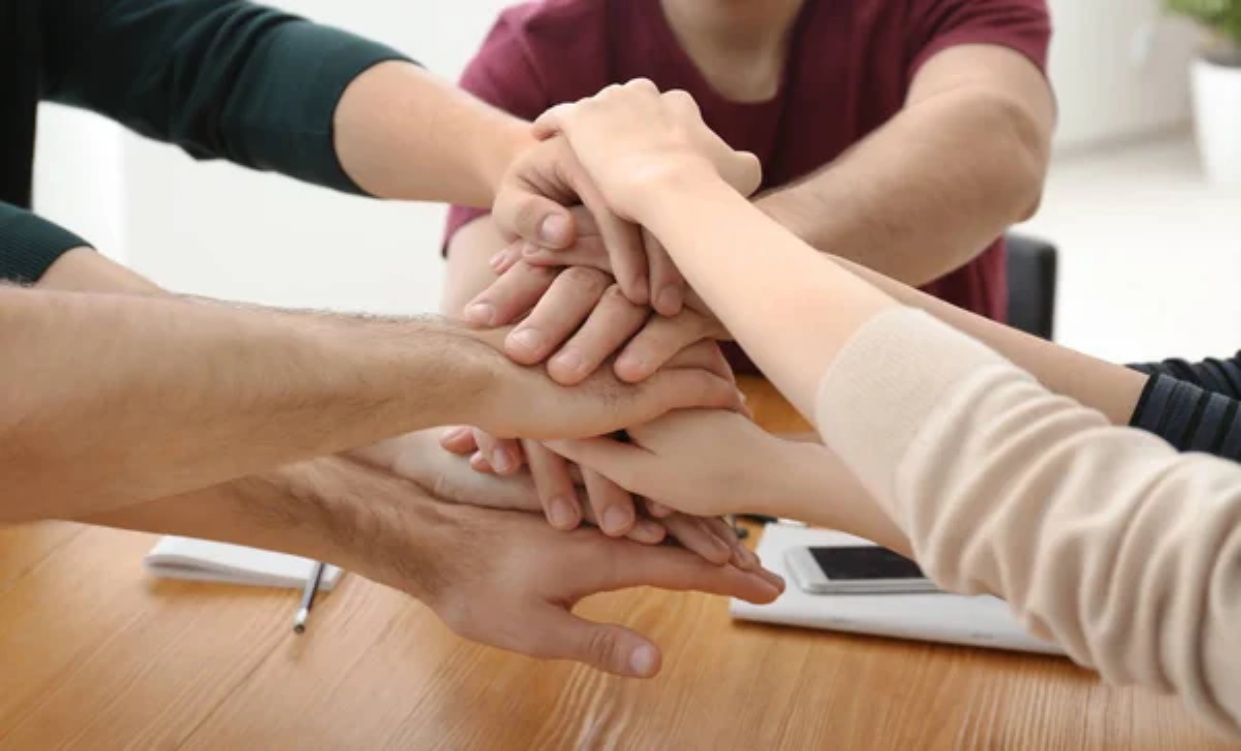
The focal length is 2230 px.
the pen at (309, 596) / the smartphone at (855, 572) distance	0.34 meters
